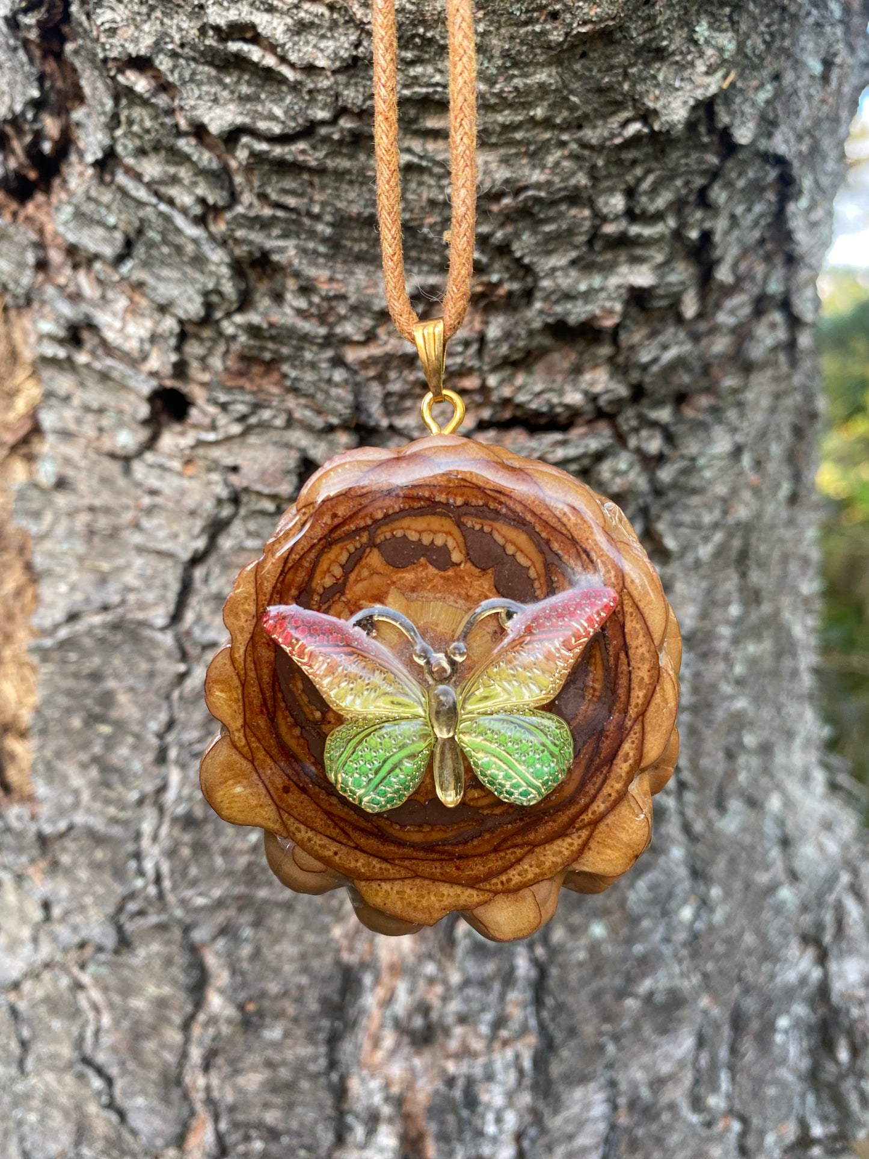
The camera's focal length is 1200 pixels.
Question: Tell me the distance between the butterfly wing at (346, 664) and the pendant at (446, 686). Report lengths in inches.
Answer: 0.4 inches

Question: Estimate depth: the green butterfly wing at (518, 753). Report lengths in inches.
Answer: 4.0 inches

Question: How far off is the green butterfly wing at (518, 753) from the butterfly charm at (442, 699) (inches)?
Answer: 0.3 inches

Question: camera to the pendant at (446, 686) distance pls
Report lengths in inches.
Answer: 4.1 inches

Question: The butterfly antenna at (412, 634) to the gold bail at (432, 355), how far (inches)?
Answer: 1.0 inches

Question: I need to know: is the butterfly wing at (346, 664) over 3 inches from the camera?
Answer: yes

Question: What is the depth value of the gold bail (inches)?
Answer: 4.4 inches

